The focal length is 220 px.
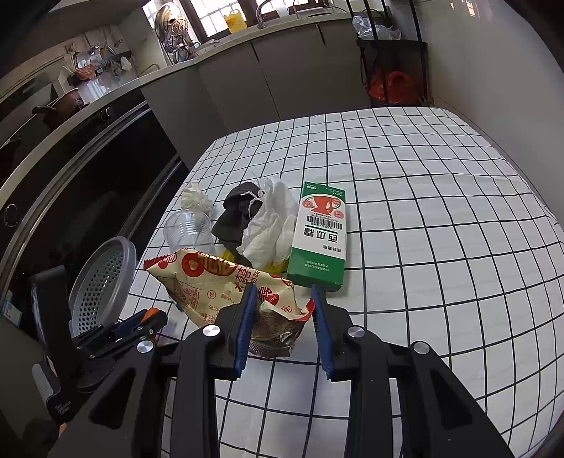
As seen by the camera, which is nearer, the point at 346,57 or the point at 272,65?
the point at 346,57

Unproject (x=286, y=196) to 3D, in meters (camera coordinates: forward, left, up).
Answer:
(0.224, -0.005, 0.033)

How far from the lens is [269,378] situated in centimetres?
15.7

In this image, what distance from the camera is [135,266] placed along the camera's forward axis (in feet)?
1.058

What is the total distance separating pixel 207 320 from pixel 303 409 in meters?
0.108

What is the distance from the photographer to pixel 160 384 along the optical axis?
0.053m

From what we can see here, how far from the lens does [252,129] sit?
0.533m

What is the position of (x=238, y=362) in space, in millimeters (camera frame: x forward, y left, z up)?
(63, 15, -45)

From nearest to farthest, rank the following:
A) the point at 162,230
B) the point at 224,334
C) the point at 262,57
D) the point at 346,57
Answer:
the point at 224,334 < the point at 162,230 < the point at 346,57 < the point at 262,57

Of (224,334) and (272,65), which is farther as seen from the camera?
(272,65)

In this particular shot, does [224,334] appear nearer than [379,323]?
Yes

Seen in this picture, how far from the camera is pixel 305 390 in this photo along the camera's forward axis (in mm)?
142

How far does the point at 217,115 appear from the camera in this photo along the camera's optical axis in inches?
45.71

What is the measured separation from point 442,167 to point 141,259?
51.8 centimetres

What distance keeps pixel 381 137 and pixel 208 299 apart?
15.46 inches

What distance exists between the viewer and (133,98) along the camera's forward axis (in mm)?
585

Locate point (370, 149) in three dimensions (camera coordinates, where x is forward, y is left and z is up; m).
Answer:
(0.339, -0.152, 0.138)

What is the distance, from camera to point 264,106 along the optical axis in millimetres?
1124

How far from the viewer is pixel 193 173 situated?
1.621 ft

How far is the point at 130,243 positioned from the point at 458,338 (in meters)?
0.514

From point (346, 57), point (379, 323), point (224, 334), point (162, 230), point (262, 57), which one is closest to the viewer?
point (224, 334)

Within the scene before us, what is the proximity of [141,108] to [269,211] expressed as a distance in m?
0.830

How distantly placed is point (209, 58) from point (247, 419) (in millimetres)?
1403
